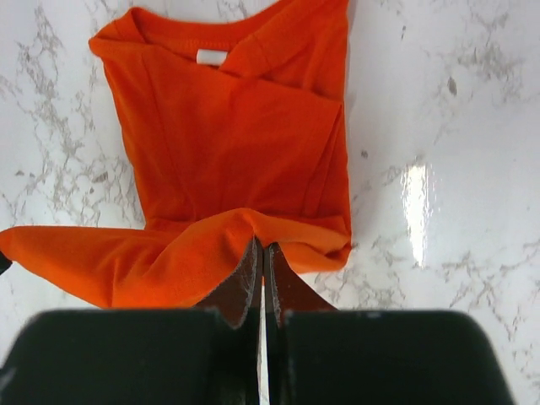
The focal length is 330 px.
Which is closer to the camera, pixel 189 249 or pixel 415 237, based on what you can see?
pixel 189 249

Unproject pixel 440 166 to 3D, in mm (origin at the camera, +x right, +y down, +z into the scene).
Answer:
(138, -29, 262)

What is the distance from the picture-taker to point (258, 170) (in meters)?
0.295

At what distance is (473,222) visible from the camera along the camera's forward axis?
26.4 cm

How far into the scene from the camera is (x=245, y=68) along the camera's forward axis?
0.274 metres

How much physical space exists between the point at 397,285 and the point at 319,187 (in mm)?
114

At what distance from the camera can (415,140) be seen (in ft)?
0.862

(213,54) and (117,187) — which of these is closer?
(213,54)

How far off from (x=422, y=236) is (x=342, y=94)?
5.38 inches

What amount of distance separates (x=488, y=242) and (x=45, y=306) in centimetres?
53.2

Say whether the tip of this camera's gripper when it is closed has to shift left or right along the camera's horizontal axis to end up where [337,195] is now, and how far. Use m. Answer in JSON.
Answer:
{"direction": "right", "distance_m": 0.061}

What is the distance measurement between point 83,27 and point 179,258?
0.996ft

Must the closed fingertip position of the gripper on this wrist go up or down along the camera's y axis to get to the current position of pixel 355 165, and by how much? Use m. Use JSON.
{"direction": "up", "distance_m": 0.053}

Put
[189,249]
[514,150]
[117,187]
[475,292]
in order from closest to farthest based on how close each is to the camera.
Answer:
1. [189,249]
2. [514,150]
3. [475,292]
4. [117,187]

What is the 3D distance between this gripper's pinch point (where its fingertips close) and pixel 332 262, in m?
0.141

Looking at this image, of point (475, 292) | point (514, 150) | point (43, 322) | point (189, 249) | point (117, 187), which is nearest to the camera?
point (43, 322)

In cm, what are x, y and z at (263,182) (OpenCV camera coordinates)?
(-0.4, -1.8, 29.3)

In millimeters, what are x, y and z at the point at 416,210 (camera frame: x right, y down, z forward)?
(124, 6, 275)

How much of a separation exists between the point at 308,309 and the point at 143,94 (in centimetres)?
29.4

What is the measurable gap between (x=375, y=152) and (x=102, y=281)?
0.221 metres

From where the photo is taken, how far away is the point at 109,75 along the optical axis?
1.029 feet

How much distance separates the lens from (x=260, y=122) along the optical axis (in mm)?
284

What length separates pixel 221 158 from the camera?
0.303 meters

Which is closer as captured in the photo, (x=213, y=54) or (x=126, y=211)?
(x=213, y=54)

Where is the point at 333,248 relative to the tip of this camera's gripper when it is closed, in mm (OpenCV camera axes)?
(56, 17, 127)

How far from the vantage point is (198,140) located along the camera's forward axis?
0.306 meters

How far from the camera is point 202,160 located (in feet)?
1.018
